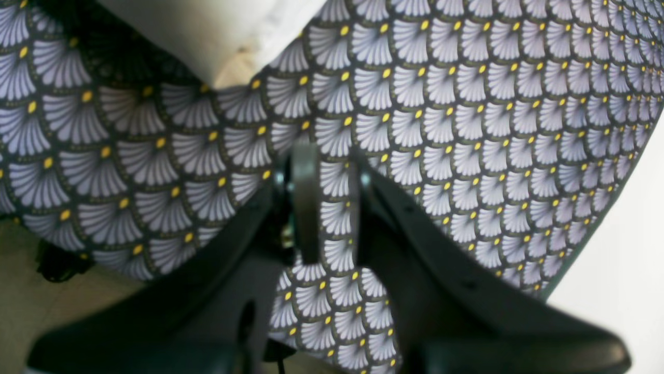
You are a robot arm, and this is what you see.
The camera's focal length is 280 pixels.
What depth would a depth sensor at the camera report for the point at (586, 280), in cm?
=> 30.6
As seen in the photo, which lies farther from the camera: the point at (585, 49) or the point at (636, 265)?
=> point at (636, 265)
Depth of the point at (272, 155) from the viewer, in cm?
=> 17.4
